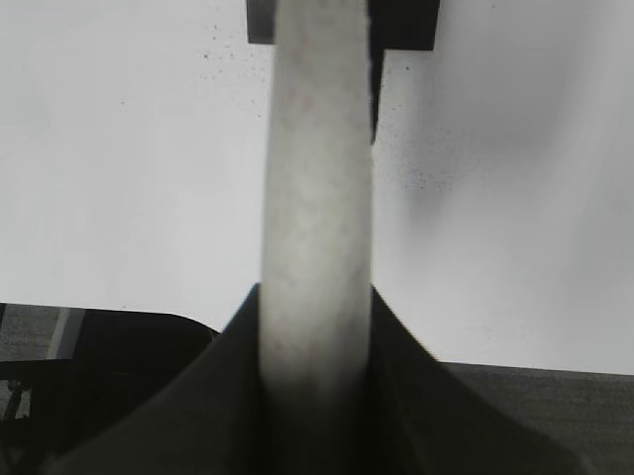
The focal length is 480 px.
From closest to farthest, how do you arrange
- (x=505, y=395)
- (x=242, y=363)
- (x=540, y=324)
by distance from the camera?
(x=242, y=363) < (x=540, y=324) < (x=505, y=395)

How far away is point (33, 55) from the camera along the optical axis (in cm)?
22.2

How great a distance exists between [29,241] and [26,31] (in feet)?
0.39

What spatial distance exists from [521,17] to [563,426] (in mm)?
1355

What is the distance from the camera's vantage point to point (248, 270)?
27.8 cm

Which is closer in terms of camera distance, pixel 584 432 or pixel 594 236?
pixel 594 236

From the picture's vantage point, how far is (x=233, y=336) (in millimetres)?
93

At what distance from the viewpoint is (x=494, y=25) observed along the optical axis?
0.20m

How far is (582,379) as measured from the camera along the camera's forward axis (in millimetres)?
1199

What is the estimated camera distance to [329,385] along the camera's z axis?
0.09 meters

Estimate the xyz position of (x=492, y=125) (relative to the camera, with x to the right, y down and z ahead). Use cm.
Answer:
(8.0, -4.4, 22.6)

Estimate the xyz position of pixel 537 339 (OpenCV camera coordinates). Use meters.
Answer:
(0.130, 0.072, 0.292)

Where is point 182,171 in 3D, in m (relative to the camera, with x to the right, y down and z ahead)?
(-0.069, -0.024, 0.248)

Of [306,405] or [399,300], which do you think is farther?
[399,300]

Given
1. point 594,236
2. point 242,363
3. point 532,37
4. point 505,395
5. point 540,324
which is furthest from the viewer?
point 505,395

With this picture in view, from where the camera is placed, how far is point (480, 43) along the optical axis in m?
0.21

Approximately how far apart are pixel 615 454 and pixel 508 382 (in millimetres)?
415

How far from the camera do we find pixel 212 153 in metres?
0.24

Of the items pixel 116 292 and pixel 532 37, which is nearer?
pixel 532 37

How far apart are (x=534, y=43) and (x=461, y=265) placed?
0.388 feet

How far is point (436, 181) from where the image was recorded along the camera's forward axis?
242 mm

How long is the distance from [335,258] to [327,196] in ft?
0.04

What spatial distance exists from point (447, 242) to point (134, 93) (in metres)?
0.17
